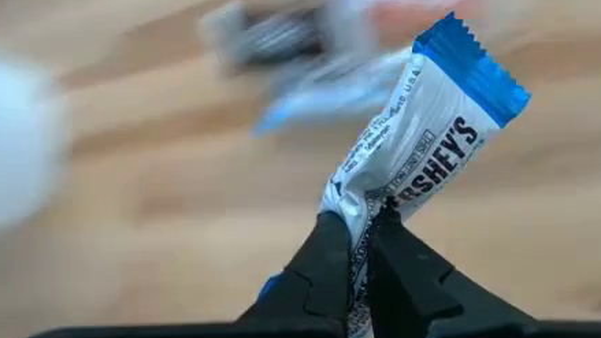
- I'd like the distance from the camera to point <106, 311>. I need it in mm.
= 289
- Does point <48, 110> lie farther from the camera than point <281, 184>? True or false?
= True
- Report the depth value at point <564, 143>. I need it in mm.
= 173
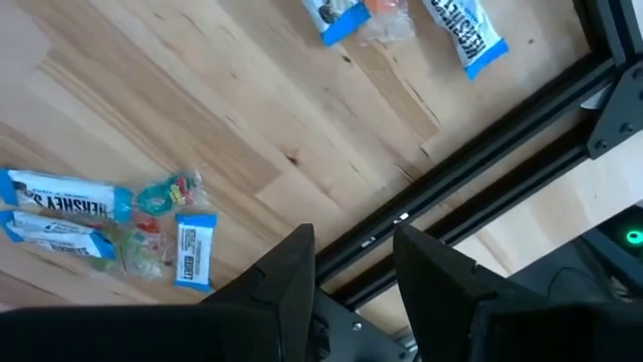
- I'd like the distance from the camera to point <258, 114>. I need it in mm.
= 247
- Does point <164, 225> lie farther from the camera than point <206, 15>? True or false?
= True
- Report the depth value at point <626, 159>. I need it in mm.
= 298
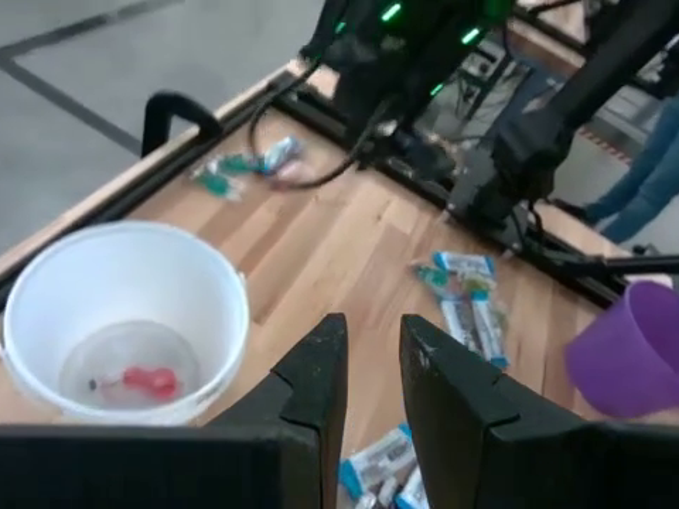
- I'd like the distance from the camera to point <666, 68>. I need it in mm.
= 1486
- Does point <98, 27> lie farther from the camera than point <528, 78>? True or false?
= True
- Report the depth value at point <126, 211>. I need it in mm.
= 478
